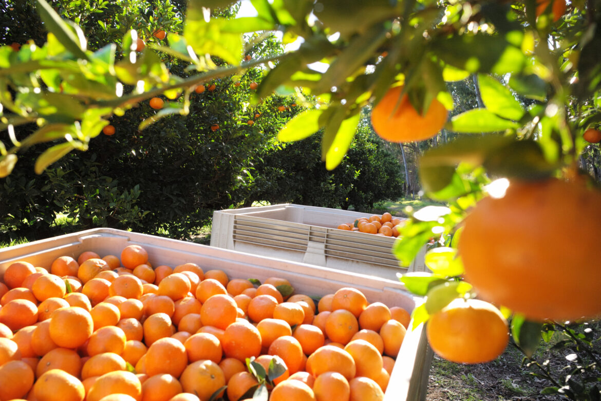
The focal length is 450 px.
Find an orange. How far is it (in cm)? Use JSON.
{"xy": [406, 118], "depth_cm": 40.2}
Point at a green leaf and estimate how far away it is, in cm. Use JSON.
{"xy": [480, 122], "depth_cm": 39.5}
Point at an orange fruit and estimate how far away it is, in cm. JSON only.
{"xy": [468, 332], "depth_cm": 40.6}
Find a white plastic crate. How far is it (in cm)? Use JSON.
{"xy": [308, 239], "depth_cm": 224.4}
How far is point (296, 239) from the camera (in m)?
2.279
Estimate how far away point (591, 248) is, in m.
0.283
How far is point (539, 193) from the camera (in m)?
0.291
